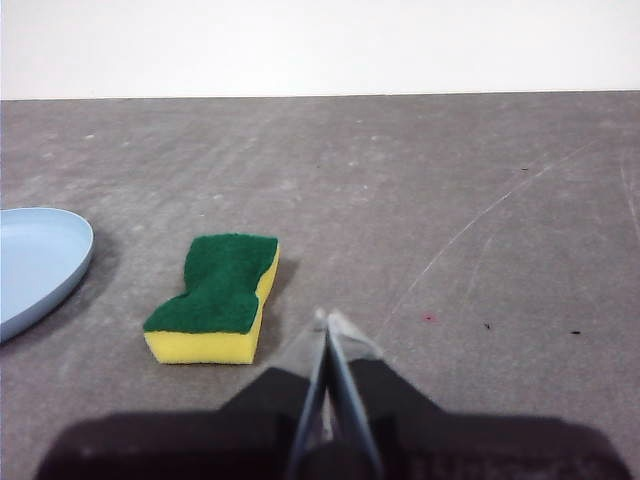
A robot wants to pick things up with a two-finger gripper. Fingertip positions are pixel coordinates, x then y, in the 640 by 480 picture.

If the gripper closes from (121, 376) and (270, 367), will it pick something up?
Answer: No

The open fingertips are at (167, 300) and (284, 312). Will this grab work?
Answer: Yes

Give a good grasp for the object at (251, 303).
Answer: [[142, 339], [277, 341]]

